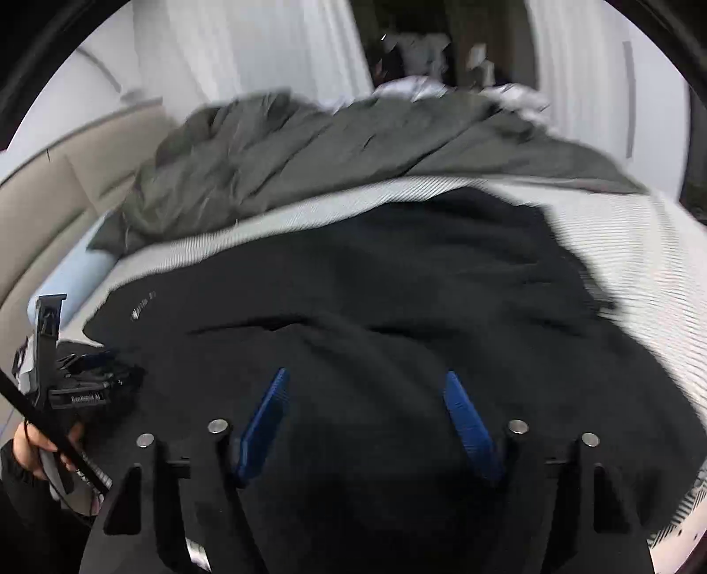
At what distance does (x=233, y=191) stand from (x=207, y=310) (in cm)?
40.8

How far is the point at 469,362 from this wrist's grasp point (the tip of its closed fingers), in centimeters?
8.8

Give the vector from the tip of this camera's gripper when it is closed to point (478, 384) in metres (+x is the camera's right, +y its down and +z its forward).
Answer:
(0.077, 0.018, 0.037)

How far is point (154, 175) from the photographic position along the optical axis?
620 mm

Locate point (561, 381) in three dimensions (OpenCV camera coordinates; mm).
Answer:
(138, 54, 147)

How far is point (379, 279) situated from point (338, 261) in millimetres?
64

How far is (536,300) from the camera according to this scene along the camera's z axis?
0.197 metres

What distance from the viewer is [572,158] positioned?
39.0 cm

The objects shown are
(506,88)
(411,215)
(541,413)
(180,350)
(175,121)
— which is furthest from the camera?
(175,121)

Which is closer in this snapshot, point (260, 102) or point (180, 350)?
point (180, 350)

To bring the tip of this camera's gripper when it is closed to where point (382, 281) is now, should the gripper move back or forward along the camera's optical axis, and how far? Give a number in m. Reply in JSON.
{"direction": "forward", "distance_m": 0.129}

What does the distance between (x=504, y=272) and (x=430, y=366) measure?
0.123 meters

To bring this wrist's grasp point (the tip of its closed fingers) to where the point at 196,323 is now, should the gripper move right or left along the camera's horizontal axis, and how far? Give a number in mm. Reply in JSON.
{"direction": "left", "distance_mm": 191}

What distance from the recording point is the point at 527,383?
0.154 m

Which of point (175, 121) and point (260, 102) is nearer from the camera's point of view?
point (260, 102)

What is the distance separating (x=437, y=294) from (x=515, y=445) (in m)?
0.168

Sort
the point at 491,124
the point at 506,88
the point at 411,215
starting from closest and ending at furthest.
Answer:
the point at 411,215 → the point at 491,124 → the point at 506,88

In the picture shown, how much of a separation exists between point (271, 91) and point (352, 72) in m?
0.866

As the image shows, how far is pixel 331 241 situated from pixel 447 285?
0.568 ft

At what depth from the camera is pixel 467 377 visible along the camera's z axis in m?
0.171

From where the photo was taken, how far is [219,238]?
0.532 m

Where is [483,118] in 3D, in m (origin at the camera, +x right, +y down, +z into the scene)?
(0.308, -0.473, 0.530)

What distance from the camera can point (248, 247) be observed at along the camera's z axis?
0.390 meters

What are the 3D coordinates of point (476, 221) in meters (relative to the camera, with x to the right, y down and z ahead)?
(0.130, -0.093, 0.284)

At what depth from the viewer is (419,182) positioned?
19.83 inches

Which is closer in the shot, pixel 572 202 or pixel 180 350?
pixel 180 350

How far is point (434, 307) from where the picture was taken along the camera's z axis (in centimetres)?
21.5
